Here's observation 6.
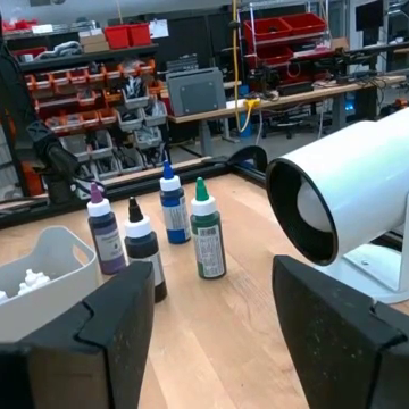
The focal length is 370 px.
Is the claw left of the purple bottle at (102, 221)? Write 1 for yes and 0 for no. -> 0
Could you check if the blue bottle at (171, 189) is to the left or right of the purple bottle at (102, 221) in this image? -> Right
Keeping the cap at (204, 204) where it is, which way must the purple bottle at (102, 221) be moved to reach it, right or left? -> Right
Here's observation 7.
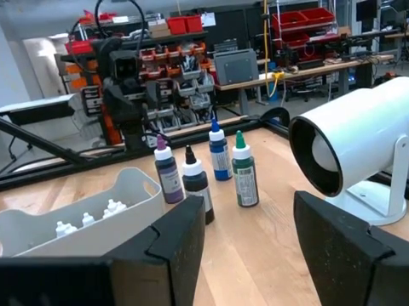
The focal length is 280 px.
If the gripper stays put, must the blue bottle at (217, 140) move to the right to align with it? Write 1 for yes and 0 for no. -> 1
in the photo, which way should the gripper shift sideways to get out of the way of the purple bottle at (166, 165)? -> Right
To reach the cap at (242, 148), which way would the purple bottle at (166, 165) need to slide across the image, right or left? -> Right
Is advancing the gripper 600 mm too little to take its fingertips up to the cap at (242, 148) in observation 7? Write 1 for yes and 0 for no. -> 0
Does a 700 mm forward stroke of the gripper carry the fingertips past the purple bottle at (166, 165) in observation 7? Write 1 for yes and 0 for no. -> 1
